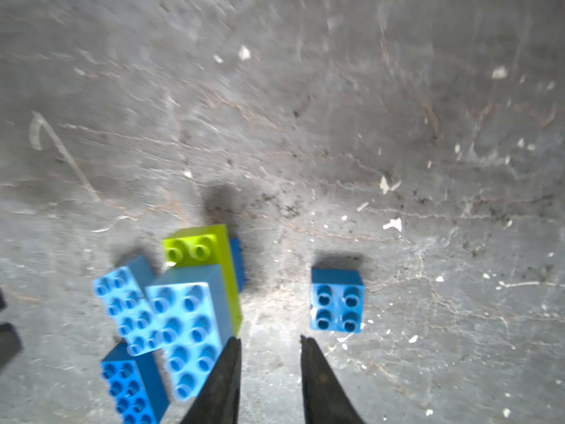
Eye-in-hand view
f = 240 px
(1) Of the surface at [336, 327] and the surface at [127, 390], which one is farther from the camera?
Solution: the surface at [127, 390]
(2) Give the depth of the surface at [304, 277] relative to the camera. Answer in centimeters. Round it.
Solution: 17 centimetres
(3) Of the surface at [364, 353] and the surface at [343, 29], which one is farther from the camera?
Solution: the surface at [364, 353]
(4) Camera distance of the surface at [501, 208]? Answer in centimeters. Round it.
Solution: 14 centimetres
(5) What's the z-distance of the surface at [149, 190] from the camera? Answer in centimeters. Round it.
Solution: 16 centimetres
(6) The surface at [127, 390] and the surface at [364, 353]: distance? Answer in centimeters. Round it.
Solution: 19 centimetres
